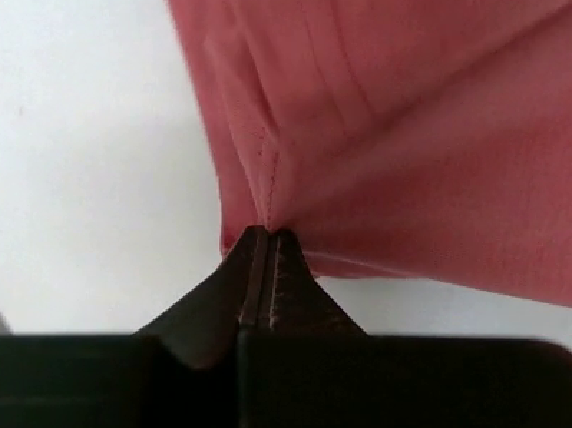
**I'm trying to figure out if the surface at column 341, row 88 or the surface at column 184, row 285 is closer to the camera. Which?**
the surface at column 341, row 88

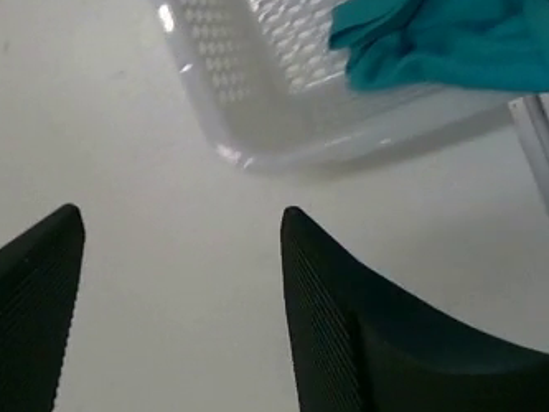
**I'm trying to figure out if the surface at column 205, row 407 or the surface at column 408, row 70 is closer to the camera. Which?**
the surface at column 408, row 70

